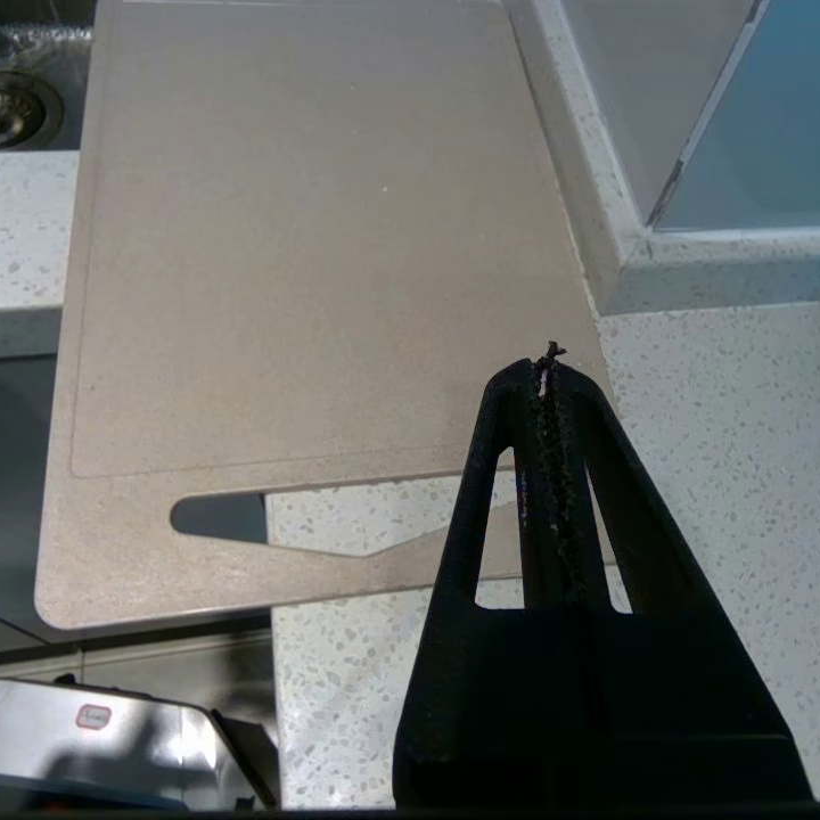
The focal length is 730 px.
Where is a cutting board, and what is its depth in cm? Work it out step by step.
Pixel: (325, 265)
Edges: (64, 313), (590, 313)
Apparent size = 590 - 64 = 526 px
Physical size ≈ 24.4 cm
Distance = focal length × physical size / apparent size = 730 × 24.4 / 526 = 33.9 cm
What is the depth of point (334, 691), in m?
0.27
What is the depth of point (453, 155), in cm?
40.1
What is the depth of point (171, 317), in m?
0.33
